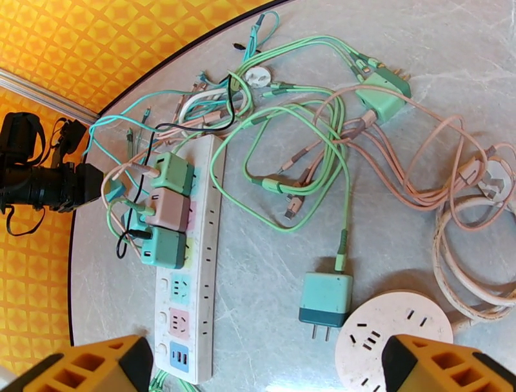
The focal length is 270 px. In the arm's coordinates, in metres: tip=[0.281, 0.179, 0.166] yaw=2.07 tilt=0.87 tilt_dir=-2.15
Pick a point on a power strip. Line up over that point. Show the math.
Power strip: at (208, 258)
Going straight down, the gripper lands at: (357, 304)
Error right in the image ≈ -0.158 m
Error up in the image ≈ 0.049 m
Image right, in the arm's axes = (cos(yaw), sin(yaw)) = (cos(2.07), sin(2.07)) = (-0.479, 0.878)
Image up, in the arm's axes = (-sin(yaw), cos(yaw)) = (-0.878, -0.479)
Move = error right · image right + error up · image up = -0.158 · (-0.479, 0.878) + 0.049 · (-0.878, -0.479) = (0.033, -0.162) m
New position = tip + move = (0.281, 0.179) + (0.033, -0.162) = (0.314, 0.017) m
Length of the move = √(0.033² + (-0.162)²) = 0.165 m
Lined up before moving (within 0.02 m)? 0.165 ≥ 0.02, so no
